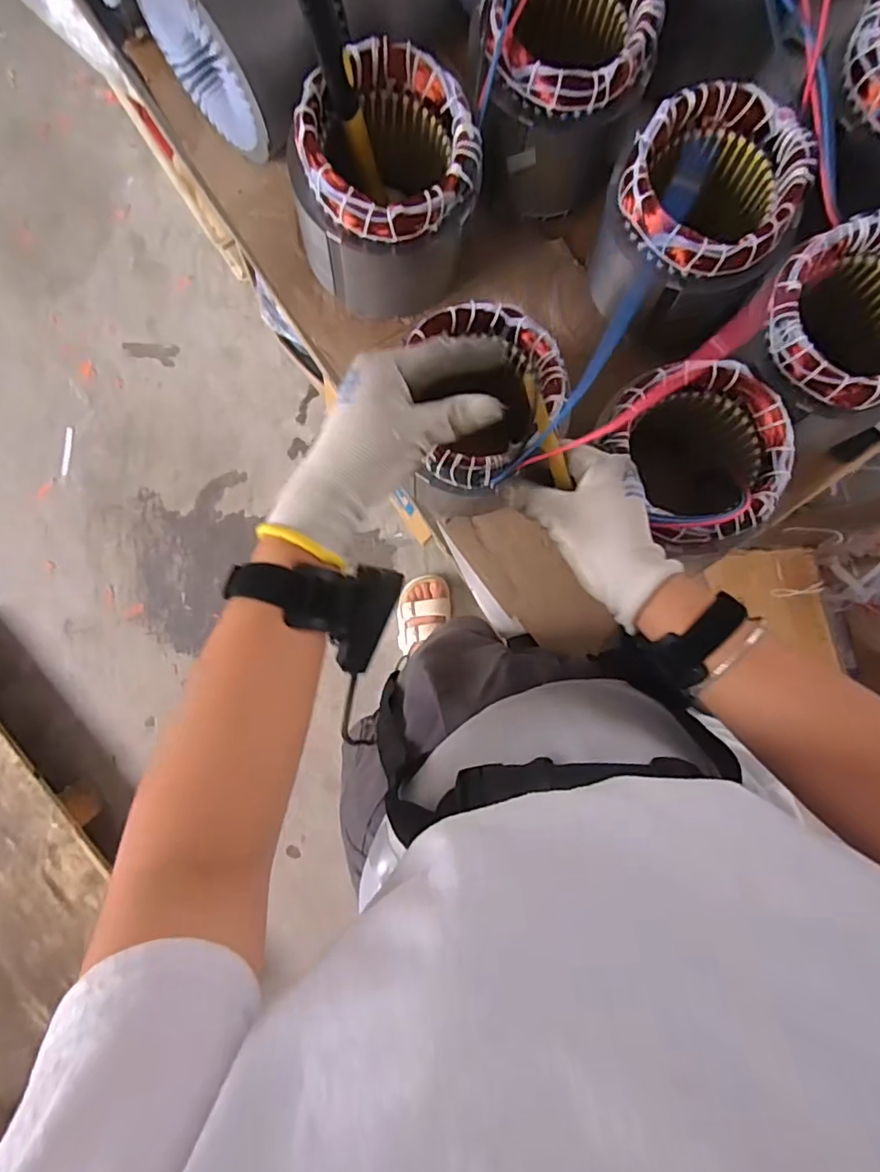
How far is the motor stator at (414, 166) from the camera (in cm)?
50.2
